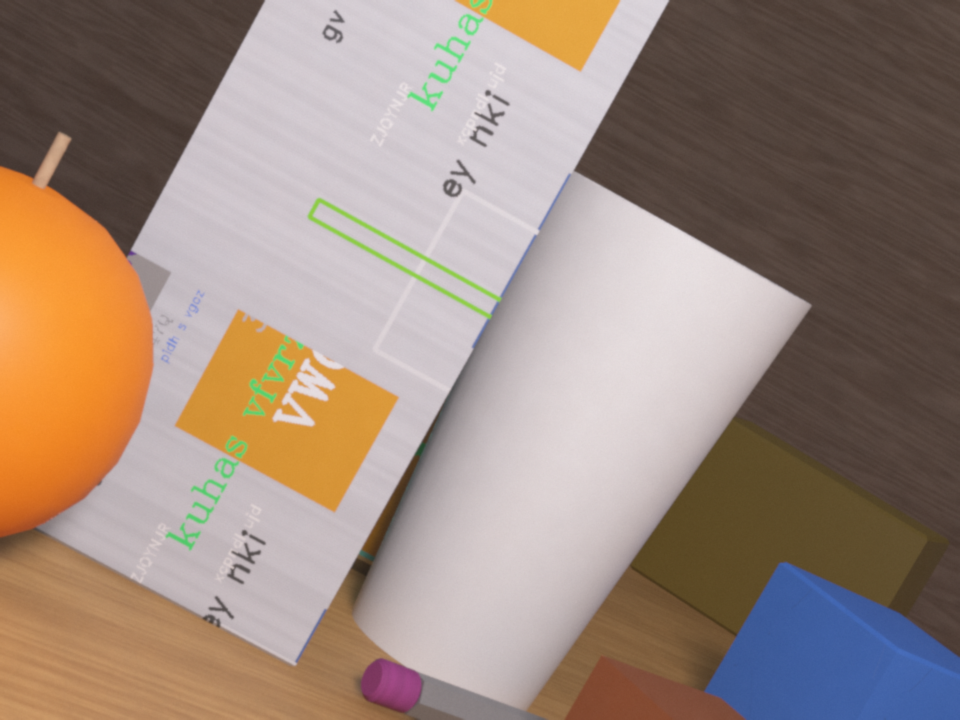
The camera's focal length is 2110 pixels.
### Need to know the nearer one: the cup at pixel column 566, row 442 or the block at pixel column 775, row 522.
The cup

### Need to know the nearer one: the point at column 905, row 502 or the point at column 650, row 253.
The point at column 650, row 253

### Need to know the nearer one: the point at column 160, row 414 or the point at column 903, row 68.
The point at column 160, row 414

